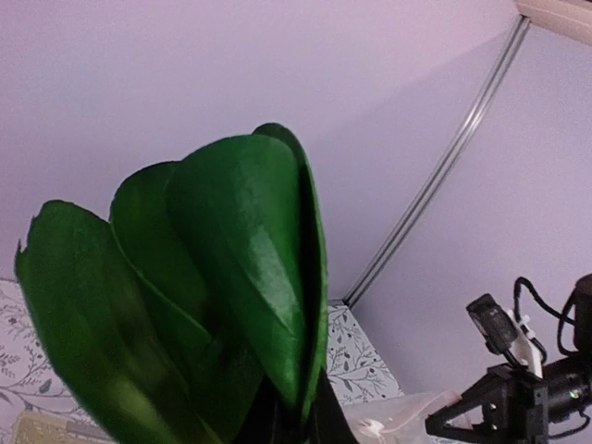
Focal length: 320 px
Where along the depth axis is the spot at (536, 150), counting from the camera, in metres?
0.540 metres
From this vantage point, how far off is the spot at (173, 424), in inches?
3.9 inches
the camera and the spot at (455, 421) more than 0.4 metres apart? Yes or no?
no
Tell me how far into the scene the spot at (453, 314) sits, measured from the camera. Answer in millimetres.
655 millimetres
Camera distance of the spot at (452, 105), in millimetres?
632 millimetres
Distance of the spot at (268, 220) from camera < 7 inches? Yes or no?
yes
